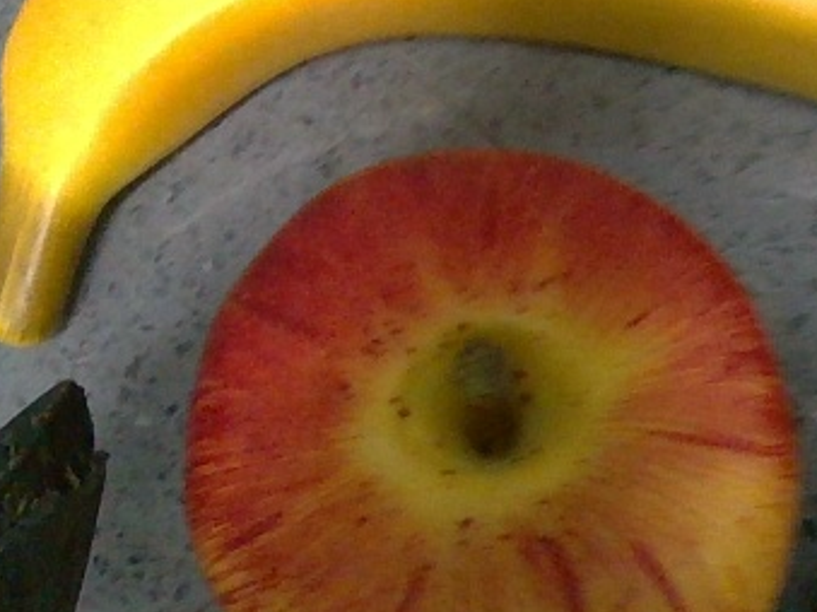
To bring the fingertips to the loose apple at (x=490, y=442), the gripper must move 0.1 inches right, 0.0 inches down and 0.3 inches back.
